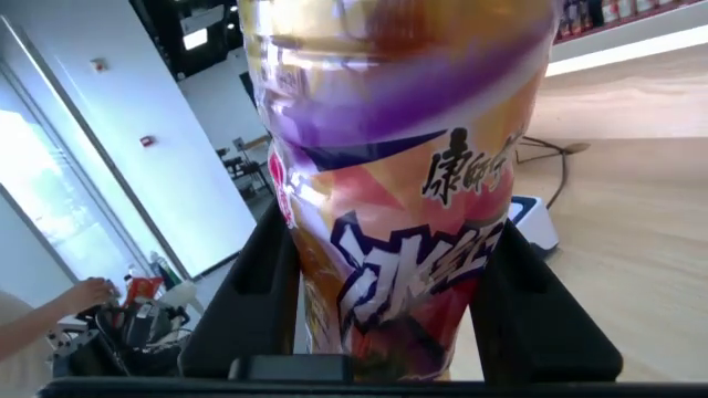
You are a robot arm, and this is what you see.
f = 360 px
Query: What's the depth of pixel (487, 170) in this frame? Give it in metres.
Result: 0.069 metres
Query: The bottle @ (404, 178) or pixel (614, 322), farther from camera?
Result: pixel (614, 322)
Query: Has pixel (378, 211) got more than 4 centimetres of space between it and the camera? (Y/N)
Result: Y
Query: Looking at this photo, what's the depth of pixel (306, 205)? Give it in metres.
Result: 0.074 metres
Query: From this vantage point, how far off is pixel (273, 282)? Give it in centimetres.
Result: 8.2 centimetres
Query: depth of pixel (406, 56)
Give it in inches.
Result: 2.1 inches
